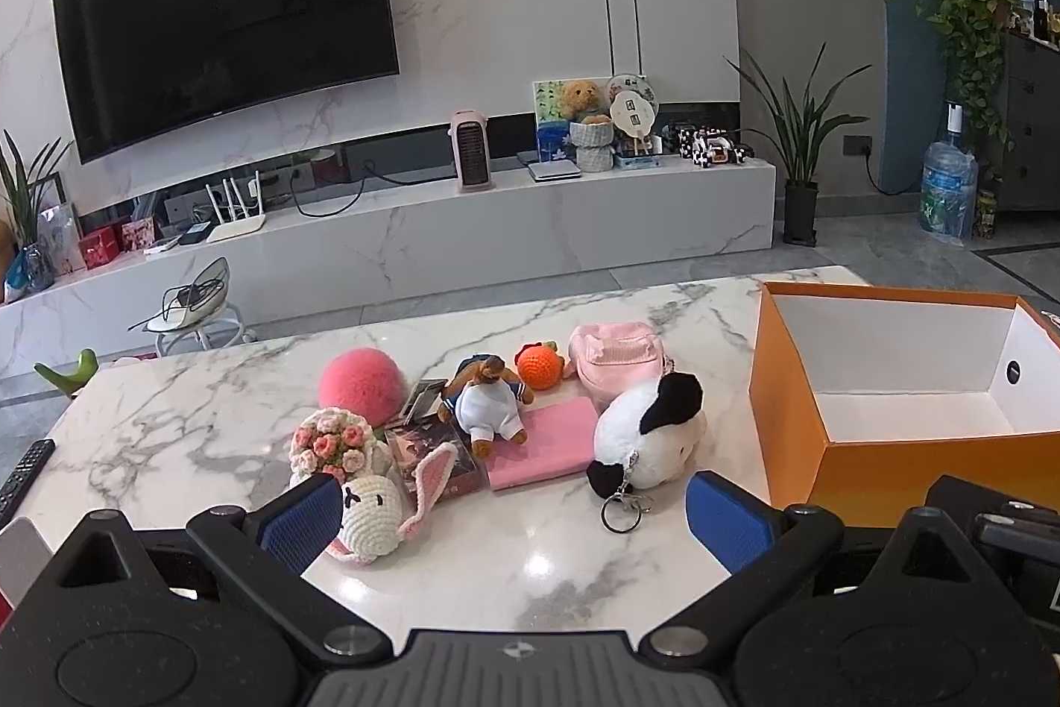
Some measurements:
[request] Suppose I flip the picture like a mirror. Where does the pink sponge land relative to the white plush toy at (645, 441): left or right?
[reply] right
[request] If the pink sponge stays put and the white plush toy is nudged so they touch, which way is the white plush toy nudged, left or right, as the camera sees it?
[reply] left
